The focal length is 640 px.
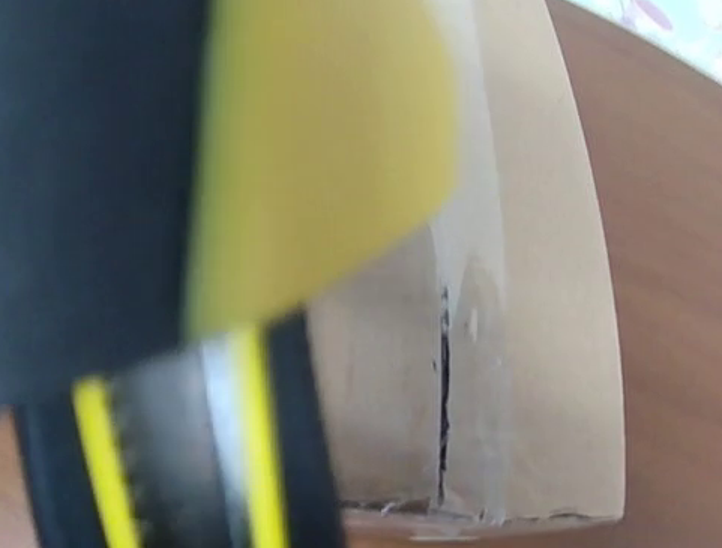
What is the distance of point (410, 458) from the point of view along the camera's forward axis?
0.550 ft

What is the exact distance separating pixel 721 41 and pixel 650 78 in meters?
0.131

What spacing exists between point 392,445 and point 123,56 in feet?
0.510

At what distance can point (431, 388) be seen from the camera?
0.582ft

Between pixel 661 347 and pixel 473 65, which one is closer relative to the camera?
pixel 473 65

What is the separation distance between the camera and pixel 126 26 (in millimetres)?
26

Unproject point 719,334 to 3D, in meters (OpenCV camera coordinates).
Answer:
(0.269, 0.045, 0.403)

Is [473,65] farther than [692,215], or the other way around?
[692,215]

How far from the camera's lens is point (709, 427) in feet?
1.220

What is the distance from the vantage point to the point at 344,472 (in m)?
0.164

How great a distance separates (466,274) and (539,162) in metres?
0.058

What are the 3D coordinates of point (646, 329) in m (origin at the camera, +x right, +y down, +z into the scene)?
(0.196, 0.038, 0.393)

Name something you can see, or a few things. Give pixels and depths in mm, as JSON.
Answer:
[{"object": "black-and-yellow cutter", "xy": [183, 508], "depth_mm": 58}, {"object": "dark slit", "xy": [445, 386], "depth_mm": 178}]

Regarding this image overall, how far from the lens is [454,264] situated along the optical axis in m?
0.195

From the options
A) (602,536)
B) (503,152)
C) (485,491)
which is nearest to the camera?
(485,491)

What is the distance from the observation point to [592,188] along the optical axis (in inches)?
8.73

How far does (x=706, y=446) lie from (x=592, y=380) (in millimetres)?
256

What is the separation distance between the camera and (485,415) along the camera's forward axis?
0.176 m
